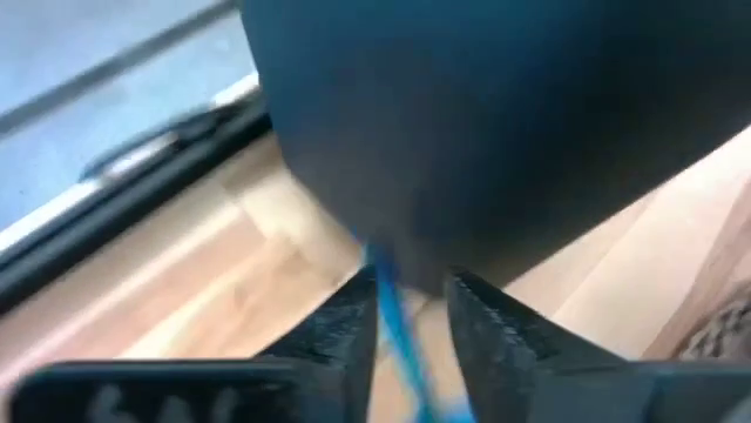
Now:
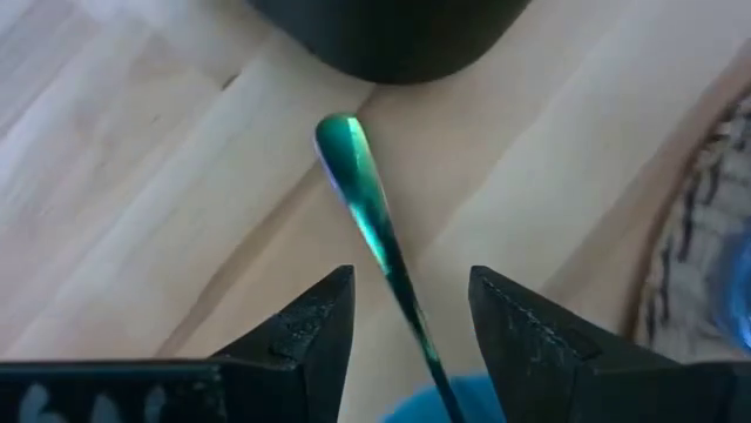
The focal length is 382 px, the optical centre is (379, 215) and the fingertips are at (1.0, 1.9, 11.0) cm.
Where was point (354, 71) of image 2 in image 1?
[416, 284]
